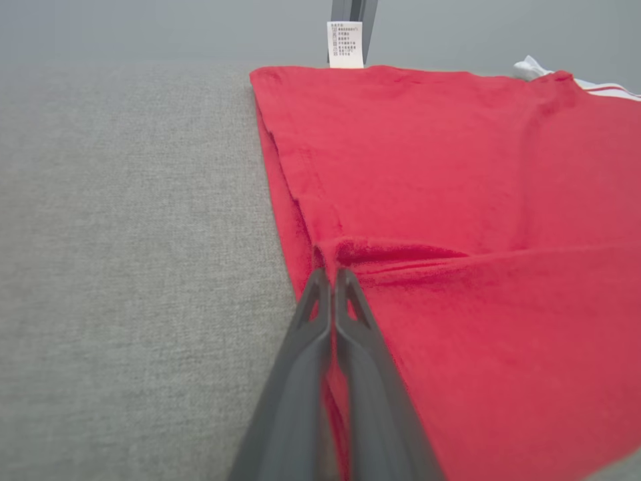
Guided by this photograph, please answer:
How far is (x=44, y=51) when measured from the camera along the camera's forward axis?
0.475 meters

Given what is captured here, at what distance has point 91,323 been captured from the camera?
113 mm

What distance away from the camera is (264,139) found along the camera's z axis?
185mm

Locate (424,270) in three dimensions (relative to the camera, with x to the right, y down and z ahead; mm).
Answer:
(38, 11, 120)

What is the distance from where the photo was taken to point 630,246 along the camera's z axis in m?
0.134

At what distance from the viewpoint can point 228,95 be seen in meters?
0.227

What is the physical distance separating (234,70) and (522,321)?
260mm

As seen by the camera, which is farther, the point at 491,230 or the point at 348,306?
the point at 491,230

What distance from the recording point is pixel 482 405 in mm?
95

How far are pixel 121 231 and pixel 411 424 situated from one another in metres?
0.132

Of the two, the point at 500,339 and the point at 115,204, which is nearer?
the point at 500,339

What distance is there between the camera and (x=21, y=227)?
0.137m

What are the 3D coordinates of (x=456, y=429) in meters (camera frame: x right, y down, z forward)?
(0.038, 0.053, 0.091)

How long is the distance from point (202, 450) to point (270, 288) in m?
0.054

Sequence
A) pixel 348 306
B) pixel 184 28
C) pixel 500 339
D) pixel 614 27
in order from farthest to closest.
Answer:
pixel 614 27
pixel 184 28
pixel 500 339
pixel 348 306

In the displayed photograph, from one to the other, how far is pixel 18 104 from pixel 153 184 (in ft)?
0.438

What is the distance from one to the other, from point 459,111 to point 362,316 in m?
0.187

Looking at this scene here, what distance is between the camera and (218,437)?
0.316 ft

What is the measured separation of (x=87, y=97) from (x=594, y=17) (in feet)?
2.594

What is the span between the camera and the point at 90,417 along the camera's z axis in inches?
3.82

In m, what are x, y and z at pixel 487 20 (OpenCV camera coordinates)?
(0.287, -0.379, 0.535)

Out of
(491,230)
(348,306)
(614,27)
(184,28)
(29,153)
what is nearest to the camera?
(348,306)

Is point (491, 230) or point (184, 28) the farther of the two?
point (184, 28)
